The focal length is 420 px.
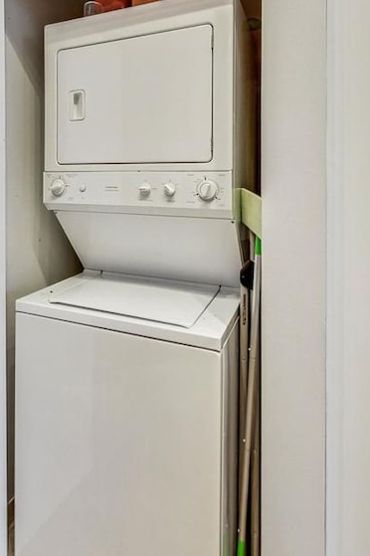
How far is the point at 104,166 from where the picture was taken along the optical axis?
1.42 metres

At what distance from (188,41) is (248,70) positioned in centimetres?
30

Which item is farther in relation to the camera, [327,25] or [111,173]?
[111,173]

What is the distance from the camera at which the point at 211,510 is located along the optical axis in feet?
4.14

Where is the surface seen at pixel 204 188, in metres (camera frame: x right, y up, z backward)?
(0.05, 0.27, -1.28)

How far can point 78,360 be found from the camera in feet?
4.51

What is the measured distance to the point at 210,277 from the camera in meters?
1.61

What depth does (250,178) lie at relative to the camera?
5.19 ft

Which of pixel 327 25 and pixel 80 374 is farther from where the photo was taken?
pixel 80 374

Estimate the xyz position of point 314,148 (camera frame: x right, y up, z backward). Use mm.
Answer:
(305, 311, -1038)

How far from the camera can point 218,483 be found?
1249 millimetres

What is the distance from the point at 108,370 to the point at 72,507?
0.53 m

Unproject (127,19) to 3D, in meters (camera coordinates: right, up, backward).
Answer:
(-0.19, 0.85, -1.34)

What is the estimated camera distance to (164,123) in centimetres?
133

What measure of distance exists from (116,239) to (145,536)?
1.01 m

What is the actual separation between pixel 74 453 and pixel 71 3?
1963 millimetres

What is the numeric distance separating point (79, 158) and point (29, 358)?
0.73 meters

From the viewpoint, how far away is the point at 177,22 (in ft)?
4.20

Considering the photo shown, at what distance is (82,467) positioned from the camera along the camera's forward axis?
4.63 feet

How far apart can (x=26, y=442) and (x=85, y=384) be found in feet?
1.20

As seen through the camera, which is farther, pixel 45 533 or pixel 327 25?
pixel 45 533
